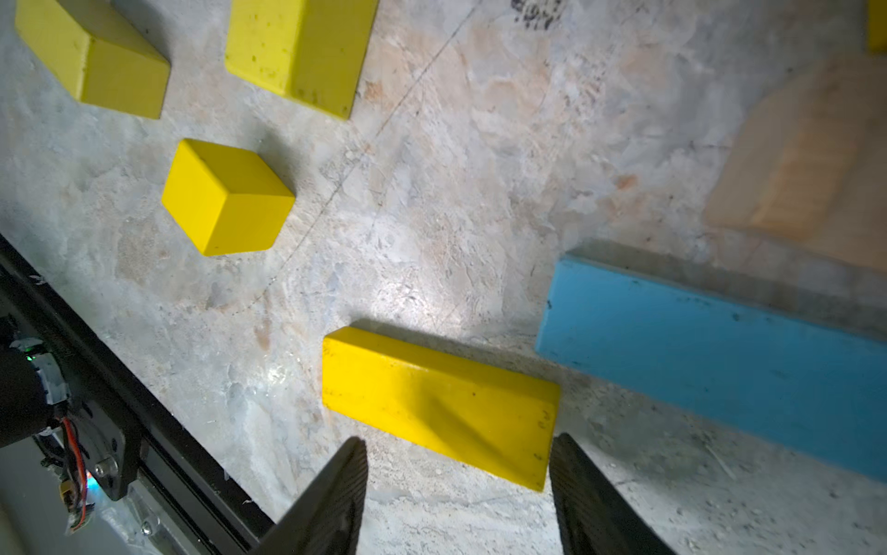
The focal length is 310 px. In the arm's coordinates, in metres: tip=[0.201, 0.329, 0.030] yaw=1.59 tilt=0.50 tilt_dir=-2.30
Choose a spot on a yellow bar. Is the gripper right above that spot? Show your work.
Yellow bar: at (437, 409)
Spot straight below the gripper: (461, 432)
Error right in the image ≈ -0.008 m
Error up in the image ≈ 0.006 m
Image right, in the arm's axes = (cos(yaw), sin(yaw)) = (cos(1.59), sin(1.59)) = (-0.019, 1.000)
Image up, in the arm's axes = (-sin(yaw), cos(yaw)) = (-1.000, -0.019)
Move = error right · image right + error up · image up = -0.008 · (-0.019, 1.000) + 0.006 · (-1.000, -0.019) = (-0.006, -0.008) m
Target = tip + move = (0.201, 0.329) + (-0.006, -0.008) = (0.195, 0.321) m
Distance to move = √((-0.006)² + (-0.008)²) = 0.010 m
Lined up (within 0.02 m)? 0.010 < 0.02, so yes
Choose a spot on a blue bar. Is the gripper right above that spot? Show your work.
Blue bar: at (710, 355)
Spot straight below the gripper: (461, 432)
Error right in the image ≈ 0.065 m
Error up in the image ≈ 0.035 m
Image right, in the arm's axes = (cos(yaw), sin(yaw)) = (cos(1.59), sin(1.59)) = (-0.019, 1.000)
Image up, in the arm's axes = (-sin(yaw), cos(yaw)) = (-1.000, -0.019)
Move = error right · image right + error up · image up = 0.065 · (-0.019, 1.000) + 0.035 · (-1.000, -0.019) = (-0.036, 0.064) m
Target = tip + move = (0.201, 0.329) + (-0.036, 0.064) = (0.165, 0.393) m
Distance to move = √((-0.036)² + 0.064²) = 0.073 m
Lined up (within 0.02 m)? 0.073 ≥ 0.02, so no
